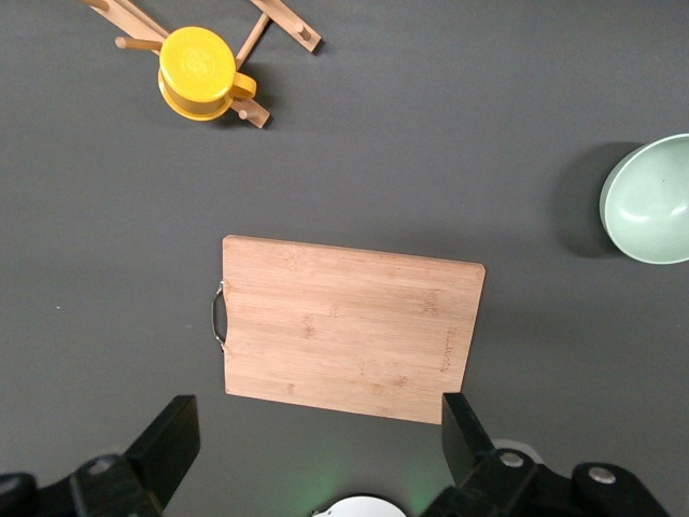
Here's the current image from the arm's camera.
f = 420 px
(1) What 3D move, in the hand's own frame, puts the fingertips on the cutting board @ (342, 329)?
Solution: Right by 0.003 m, down by 0.059 m and forward by 0.384 m
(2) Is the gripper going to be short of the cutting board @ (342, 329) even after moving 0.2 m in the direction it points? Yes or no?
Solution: Yes
